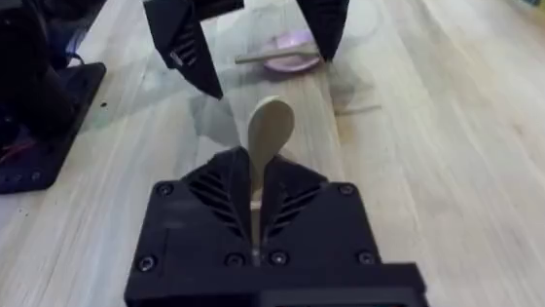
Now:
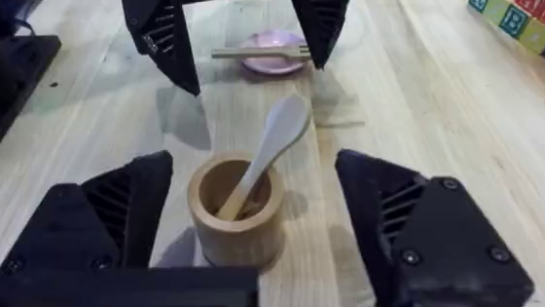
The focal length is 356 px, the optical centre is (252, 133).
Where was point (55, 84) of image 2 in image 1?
[105, 104]
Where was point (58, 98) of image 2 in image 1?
[108, 116]
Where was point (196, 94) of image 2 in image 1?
[220, 98]
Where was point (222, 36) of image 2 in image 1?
[244, 43]
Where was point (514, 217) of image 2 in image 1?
[533, 180]
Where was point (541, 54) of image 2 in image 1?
out of view
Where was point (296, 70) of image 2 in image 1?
[313, 65]
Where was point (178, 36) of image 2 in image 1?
[199, 49]
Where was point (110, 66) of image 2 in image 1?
[149, 83]
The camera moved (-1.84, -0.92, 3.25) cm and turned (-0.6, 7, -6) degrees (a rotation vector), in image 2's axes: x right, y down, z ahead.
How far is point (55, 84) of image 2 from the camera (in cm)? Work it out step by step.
In image 1: (105, 104)
Lens distortion: small
With the camera's turn undone = (105, 104) rotated by (0.6, -7, 6) degrees = (55, 80)
Parallax in y = 80 - 84 = -4 px, too small to triangulate
Depth by eye ≈ 37.7 cm
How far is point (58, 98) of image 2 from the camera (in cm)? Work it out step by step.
In image 1: (108, 116)
Lens distortion: small
With the camera's turn undone = (108, 116) rotated by (0.6, -7, 6) degrees = (57, 93)
Parallax in y = 93 - 98 = -5 px, too small to triangulate
Depth by eye ≈ 36.1 cm
